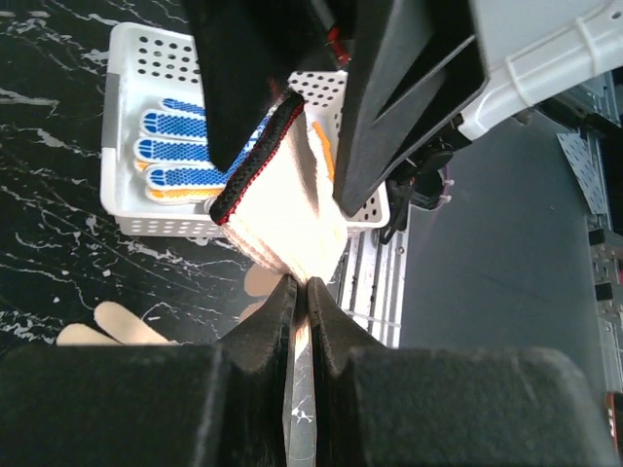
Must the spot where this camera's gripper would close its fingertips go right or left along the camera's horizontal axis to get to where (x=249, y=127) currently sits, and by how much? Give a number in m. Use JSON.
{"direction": "left", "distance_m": 0.030}

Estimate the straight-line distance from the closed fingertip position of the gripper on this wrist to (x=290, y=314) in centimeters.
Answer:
4.7

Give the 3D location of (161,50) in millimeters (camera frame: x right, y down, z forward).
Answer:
(-155, -203, 410)

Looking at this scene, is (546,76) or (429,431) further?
(546,76)

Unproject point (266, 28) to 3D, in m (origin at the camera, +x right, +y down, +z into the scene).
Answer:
(-0.020, -0.112, 0.203)

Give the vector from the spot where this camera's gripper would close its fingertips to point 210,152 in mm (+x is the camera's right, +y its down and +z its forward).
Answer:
(-50, -65, 57)

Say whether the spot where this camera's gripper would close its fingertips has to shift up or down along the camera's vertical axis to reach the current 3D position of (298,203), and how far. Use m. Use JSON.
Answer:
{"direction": "up", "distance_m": 0.031}

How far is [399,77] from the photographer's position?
0.452 ft

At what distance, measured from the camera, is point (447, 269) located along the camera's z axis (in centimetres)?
56.1

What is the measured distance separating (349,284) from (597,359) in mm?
481

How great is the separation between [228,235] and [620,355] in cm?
81.5

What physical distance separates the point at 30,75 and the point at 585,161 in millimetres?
979

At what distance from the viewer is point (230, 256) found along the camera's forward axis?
17.22 inches

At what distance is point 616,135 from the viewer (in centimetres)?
87.6

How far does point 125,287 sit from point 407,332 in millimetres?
345

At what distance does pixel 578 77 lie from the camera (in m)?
0.370

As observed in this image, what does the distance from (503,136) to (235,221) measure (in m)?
0.738

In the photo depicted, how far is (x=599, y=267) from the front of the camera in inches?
28.07

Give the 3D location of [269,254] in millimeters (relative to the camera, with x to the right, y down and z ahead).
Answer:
(-12, 6, 135)

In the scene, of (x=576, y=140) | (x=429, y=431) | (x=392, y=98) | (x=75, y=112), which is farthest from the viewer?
(x=576, y=140)

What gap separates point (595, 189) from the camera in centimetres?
78.8

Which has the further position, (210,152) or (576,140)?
(576,140)

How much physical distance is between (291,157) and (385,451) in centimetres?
11.9

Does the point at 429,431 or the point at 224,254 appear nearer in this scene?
the point at 429,431

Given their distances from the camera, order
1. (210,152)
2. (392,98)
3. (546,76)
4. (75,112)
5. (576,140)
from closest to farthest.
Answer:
1. (392,98)
2. (210,152)
3. (546,76)
4. (75,112)
5. (576,140)

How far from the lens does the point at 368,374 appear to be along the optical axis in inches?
1.31

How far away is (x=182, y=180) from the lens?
1.339ft
